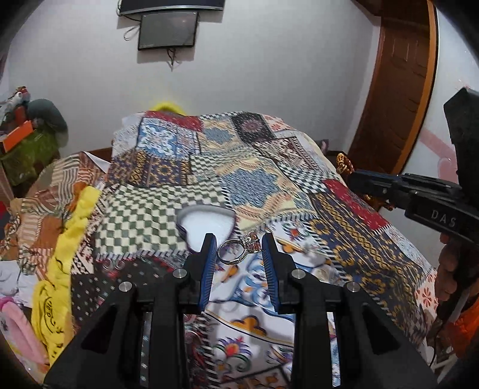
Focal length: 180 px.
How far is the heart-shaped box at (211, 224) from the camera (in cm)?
29.4
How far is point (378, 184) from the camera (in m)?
0.119
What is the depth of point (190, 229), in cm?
28.4
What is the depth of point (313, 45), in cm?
114.8
